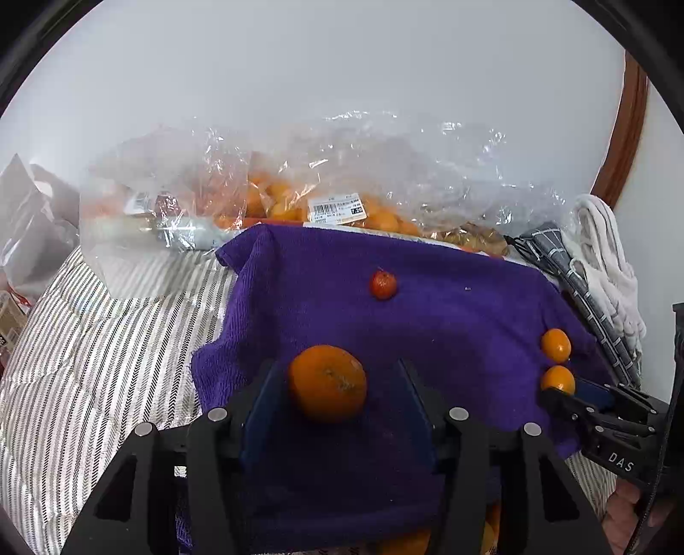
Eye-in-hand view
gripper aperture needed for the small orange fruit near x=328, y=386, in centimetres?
Around 3.7 cm, I'd say.

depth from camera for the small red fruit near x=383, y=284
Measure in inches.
Around 8.0 in.

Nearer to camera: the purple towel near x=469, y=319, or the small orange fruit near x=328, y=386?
The small orange fruit, I think.

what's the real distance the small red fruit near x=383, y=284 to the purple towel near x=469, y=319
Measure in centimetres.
It comes to 8.7 cm.

